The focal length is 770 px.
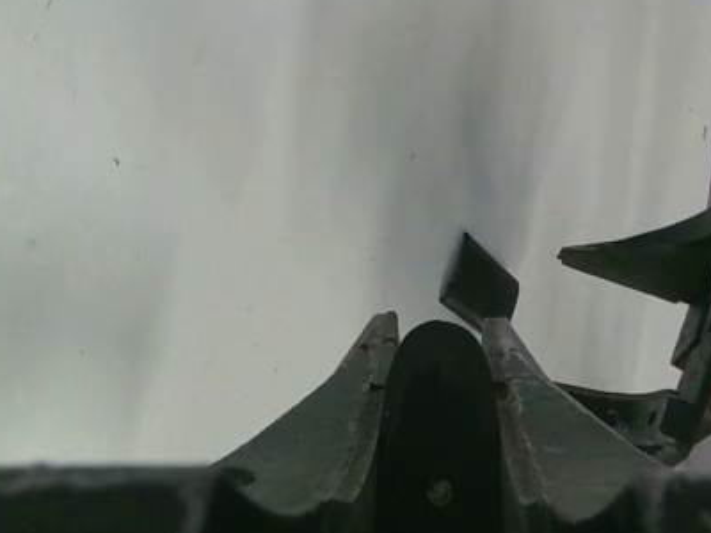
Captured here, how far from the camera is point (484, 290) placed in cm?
41.8

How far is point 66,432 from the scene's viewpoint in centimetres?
23.4

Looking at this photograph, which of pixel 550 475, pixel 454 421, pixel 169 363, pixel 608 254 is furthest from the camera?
pixel 608 254

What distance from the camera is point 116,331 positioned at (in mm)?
242

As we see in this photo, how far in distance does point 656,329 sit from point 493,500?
687mm

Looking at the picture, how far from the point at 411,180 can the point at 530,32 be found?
13.9 centimetres

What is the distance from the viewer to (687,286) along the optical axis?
0.39m

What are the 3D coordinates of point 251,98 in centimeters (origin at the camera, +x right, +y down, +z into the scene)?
(-3.5, -5.8, 26.7)

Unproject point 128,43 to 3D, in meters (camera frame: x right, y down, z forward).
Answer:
(-0.064, -0.065, 0.228)

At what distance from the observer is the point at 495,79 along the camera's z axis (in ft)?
1.30

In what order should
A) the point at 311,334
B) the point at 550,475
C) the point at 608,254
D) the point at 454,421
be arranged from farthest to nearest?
the point at 608,254
the point at 311,334
the point at 454,421
the point at 550,475

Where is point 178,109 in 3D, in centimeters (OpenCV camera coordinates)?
(-5.4, -4.9, 24.5)

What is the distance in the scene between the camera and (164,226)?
248 mm

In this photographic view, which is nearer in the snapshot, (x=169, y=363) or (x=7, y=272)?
(x=7, y=272)

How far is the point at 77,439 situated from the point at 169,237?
6.5 cm

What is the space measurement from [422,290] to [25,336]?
19.6 cm

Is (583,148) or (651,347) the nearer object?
(583,148)

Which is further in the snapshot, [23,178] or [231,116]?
[231,116]

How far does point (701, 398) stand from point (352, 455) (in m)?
0.27

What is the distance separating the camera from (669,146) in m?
0.66

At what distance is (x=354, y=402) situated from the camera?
0.10m

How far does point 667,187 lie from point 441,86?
411 millimetres

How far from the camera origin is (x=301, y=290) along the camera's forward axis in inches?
11.96
